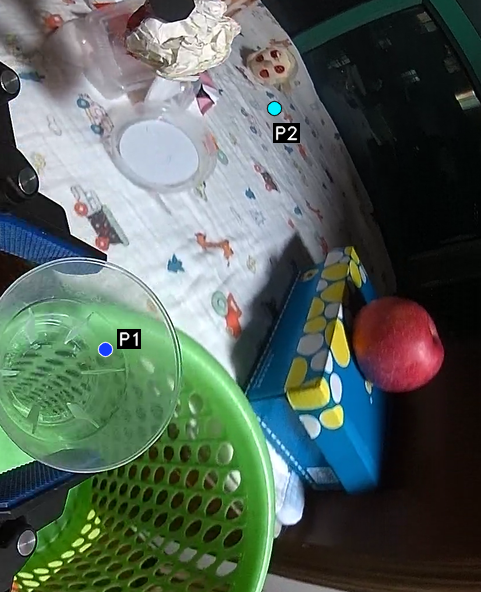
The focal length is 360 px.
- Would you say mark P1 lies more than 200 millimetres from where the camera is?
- no
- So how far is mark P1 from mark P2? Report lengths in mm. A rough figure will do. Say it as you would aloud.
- six hundred fifteen millimetres
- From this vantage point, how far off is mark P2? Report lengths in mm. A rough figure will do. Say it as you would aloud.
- five hundred ninety-five millimetres
